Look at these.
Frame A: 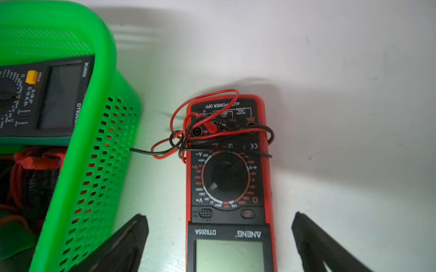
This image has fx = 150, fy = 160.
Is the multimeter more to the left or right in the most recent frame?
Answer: Left.
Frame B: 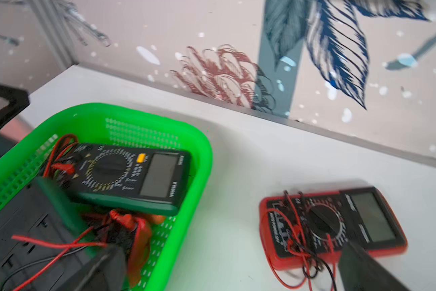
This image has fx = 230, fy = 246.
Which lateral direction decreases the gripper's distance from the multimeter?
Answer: Right.
